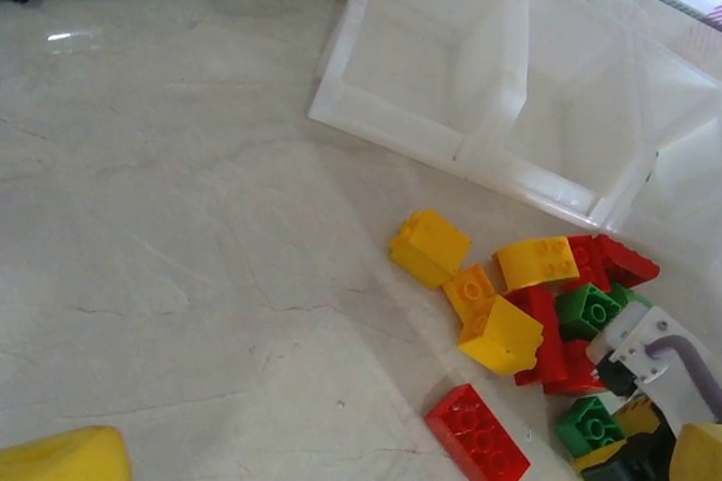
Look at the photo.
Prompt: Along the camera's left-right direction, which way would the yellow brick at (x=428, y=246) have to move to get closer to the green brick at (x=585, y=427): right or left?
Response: right

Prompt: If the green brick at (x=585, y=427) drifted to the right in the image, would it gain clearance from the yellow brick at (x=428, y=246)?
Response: yes

